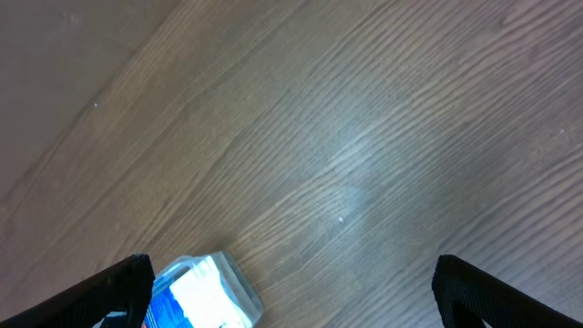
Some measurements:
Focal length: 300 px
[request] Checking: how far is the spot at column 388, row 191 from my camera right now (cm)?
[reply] The spot at column 388, row 191 sits about 38.0 centimeters away.
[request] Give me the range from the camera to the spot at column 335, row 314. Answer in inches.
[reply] It's about 15.4 inches away.
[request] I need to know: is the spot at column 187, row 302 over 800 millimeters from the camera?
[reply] Nope.
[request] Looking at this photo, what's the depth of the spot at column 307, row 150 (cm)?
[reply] 41.6 centimeters or so.
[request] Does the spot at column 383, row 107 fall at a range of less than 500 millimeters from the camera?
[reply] Yep.
